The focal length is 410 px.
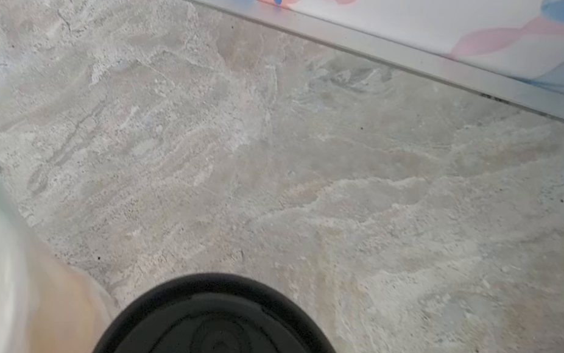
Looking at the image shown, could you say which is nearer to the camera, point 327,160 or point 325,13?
point 327,160

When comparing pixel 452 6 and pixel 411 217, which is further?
pixel 452 6

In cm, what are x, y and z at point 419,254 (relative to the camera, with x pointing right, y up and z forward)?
(9.5, -5.3, 32.5)

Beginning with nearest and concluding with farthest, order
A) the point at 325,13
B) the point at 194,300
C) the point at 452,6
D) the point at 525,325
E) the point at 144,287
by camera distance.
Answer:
the point at 194,300 → the point at 144,287 → the point at 525,325 → the point at 452,6 → the point at 325,13

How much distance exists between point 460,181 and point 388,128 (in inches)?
2.53

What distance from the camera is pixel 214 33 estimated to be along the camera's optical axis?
1.238ft

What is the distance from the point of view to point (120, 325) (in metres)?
0.124

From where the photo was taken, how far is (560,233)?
343mm

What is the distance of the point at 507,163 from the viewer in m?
0.358

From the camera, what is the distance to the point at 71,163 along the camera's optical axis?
322 mm

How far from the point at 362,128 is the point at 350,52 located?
69 mm

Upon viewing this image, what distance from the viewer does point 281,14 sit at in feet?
1.282

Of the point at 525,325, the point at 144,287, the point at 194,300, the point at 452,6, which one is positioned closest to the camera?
the point at 194,300

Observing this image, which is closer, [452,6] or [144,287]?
[144,287]

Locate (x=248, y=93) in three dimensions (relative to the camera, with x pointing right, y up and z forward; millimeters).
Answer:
(-33, 67, 359)

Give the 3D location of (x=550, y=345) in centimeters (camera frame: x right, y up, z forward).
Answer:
(17.3, -10.6, 31.5)

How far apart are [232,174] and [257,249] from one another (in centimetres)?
6.0

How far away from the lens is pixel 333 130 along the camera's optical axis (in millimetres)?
354

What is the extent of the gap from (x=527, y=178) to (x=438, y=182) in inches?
2.57

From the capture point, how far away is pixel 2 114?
33.0 cm

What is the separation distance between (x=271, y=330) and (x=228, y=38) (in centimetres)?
30.5

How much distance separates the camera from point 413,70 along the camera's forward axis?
14.99 inches

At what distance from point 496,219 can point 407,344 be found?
0.111m
